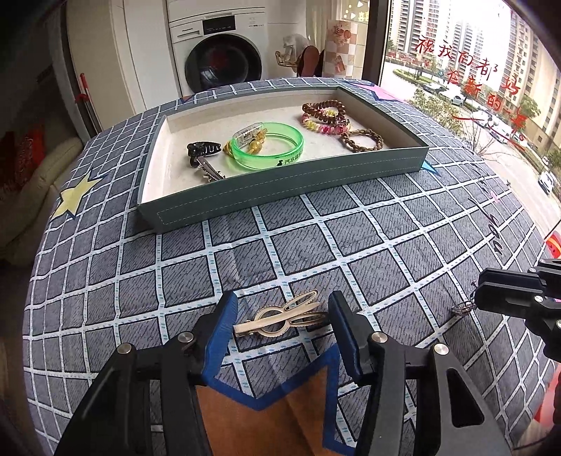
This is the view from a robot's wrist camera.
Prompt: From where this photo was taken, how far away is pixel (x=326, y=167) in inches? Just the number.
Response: 6.5

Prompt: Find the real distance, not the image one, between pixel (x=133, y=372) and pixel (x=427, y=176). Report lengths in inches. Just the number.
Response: 11.8

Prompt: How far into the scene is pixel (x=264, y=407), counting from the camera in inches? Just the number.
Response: 3.7

